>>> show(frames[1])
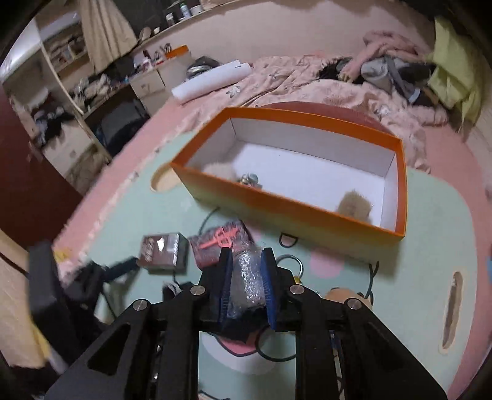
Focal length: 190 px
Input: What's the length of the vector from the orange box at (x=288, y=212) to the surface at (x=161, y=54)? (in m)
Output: about 1.647 metres
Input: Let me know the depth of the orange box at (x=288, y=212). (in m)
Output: about 0.158 metres
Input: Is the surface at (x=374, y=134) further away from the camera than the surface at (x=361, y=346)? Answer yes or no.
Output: yes
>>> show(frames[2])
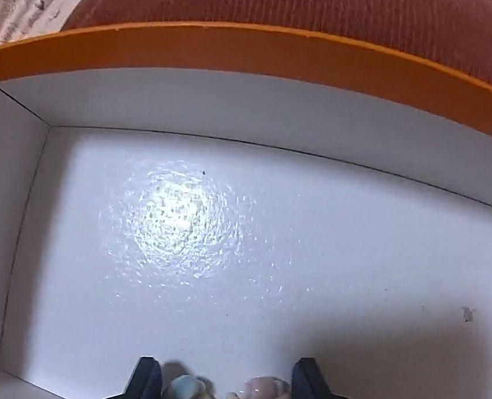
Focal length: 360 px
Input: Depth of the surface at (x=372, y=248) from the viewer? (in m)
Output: about 0.126 metres
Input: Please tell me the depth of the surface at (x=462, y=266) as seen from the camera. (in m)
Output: about 0.120 metres
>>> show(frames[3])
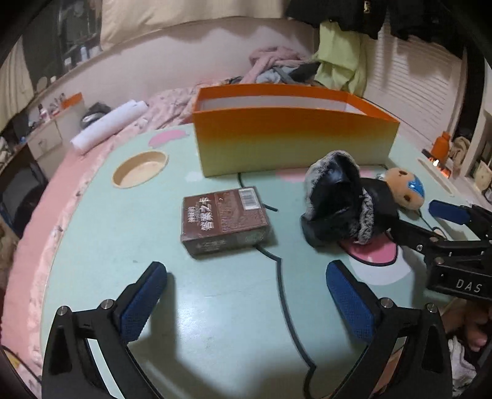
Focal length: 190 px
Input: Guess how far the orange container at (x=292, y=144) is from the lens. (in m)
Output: about 0.172 metres
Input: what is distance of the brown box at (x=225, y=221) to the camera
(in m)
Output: about 0.118 metres
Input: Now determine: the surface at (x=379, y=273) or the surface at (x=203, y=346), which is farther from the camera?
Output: the surface at (x=379, y=273)
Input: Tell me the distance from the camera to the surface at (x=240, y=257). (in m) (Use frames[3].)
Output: about 0.123 metres
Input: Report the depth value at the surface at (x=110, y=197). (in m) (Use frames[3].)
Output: about 0.169 metres
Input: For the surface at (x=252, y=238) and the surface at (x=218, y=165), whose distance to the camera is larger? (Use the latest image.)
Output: the surface at (x=218, y=165)
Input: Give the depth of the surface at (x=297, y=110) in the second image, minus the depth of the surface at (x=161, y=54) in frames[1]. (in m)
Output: -0.920 metres
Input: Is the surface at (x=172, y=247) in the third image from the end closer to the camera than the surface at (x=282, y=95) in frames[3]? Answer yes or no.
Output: yes
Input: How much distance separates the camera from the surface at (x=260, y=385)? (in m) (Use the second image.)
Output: about 0.113 metres
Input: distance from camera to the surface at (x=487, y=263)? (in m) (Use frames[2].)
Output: about 0.120 metres
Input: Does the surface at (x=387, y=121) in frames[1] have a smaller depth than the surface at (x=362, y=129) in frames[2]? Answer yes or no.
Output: no
